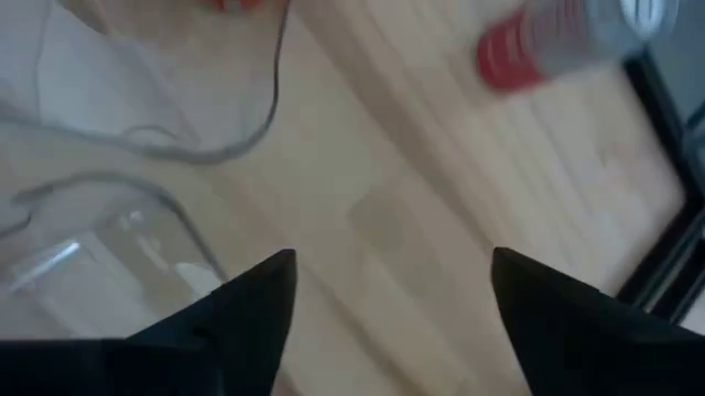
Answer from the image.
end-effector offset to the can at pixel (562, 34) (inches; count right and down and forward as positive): (5.1, -3.0, 6.6)
